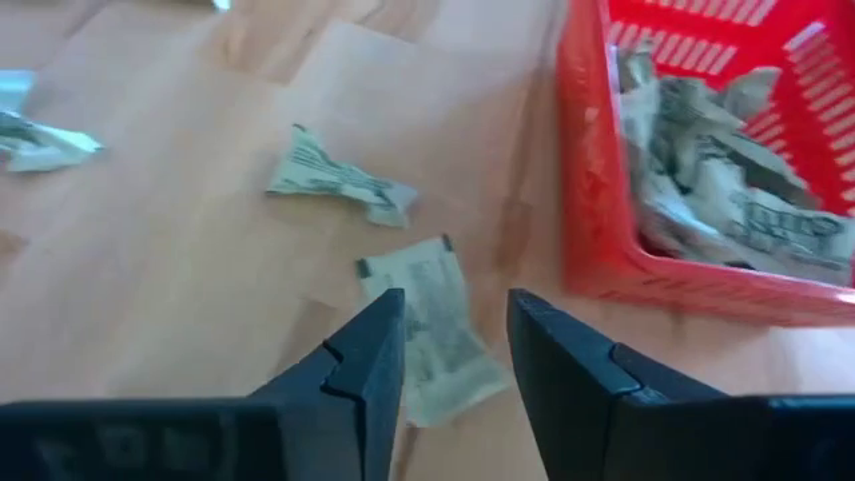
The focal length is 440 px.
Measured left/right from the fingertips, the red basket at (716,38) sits 0.124m right.
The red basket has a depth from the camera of 0.199m.
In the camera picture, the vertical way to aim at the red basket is up.
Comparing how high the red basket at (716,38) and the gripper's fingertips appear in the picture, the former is higher.
